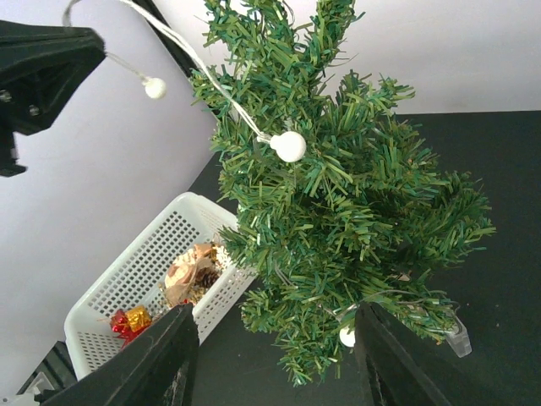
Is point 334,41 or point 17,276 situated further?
point 17,276

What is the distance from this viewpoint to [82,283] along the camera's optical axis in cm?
78.5

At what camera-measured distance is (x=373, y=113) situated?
0.206 m

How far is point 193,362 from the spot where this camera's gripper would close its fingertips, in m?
0.026

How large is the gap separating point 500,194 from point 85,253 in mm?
845

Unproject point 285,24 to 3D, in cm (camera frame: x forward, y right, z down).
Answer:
(17.2, 1.0, -9.4)

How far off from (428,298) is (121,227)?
0.773m

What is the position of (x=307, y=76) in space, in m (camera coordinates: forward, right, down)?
(0.183, 0.022, -0.071)

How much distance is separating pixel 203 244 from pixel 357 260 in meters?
0.510

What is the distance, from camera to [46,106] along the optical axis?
219mm

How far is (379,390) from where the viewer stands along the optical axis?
3.09 inches

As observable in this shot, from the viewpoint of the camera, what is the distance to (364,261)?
242mm

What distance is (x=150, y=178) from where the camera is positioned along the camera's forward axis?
2.903 feet

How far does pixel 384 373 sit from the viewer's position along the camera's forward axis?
2.89 inches

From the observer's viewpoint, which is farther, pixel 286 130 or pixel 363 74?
pixel 363 74

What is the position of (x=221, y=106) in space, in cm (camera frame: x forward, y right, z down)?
(20.9, -2.9, -6.2)

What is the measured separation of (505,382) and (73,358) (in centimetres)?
61.6

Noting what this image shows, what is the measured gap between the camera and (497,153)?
536 mm

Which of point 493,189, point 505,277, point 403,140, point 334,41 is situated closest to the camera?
point 334,41

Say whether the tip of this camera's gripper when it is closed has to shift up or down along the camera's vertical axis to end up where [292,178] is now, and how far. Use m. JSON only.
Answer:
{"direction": "up", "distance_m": 0.051}

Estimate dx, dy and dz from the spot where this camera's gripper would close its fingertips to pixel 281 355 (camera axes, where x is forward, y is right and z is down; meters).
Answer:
(0.404, 0.020, 0.196)

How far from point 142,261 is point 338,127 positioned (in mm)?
579

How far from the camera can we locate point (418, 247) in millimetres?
285

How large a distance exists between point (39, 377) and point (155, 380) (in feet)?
2.850

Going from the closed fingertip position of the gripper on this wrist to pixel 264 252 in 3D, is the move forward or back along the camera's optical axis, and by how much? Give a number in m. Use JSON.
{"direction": "forward", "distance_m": 0.122}

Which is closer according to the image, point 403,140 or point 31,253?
point 403,140

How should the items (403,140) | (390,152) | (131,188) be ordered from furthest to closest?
(131,188)
(403,140)
(390,152)
